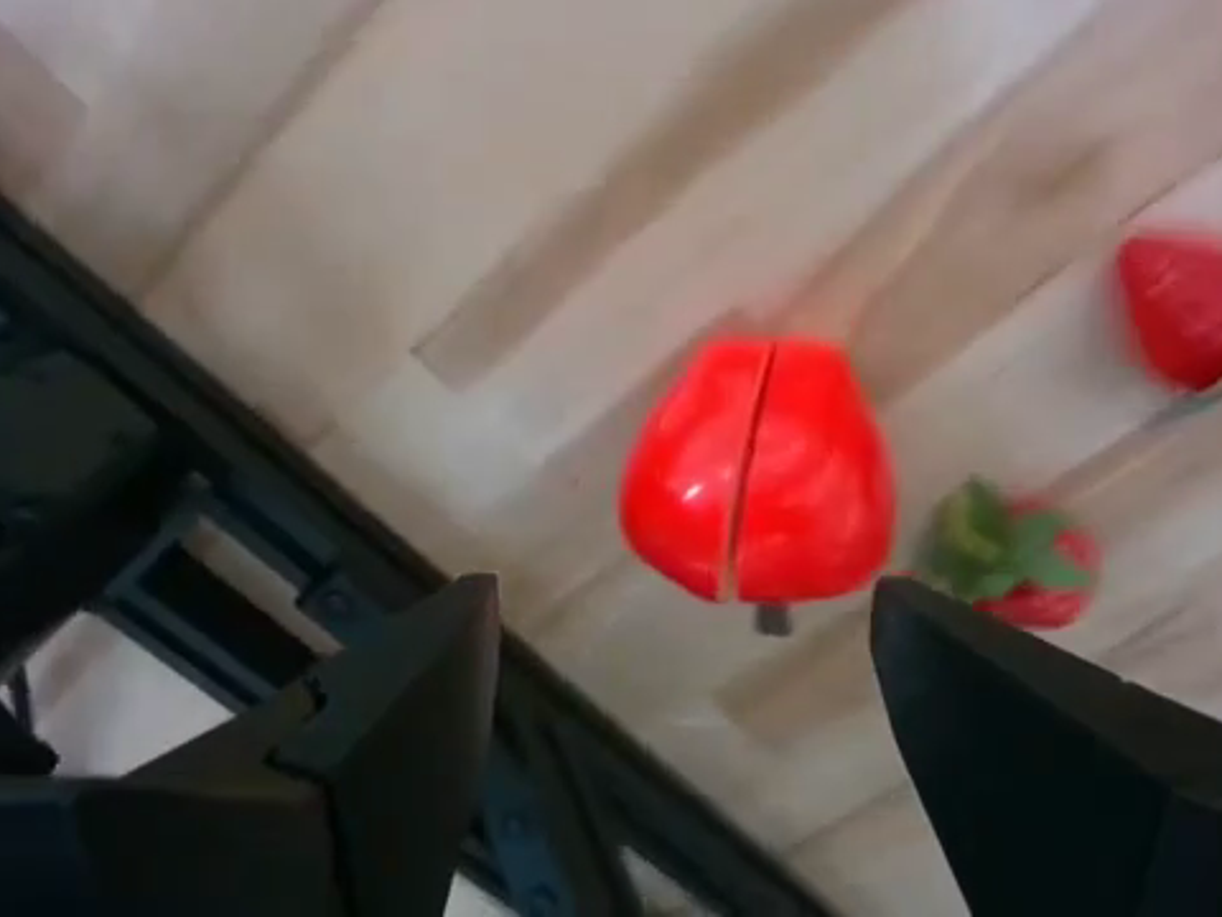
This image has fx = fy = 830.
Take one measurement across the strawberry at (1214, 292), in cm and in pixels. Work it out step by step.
Physical size ≈ 3.4 cm
Edge pixels: (1214, 235), (1214, 385)
Size in pixels = 385 - 235 = 150 px
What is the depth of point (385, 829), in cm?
6.7
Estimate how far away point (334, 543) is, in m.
0.217
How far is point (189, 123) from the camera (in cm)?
19.1
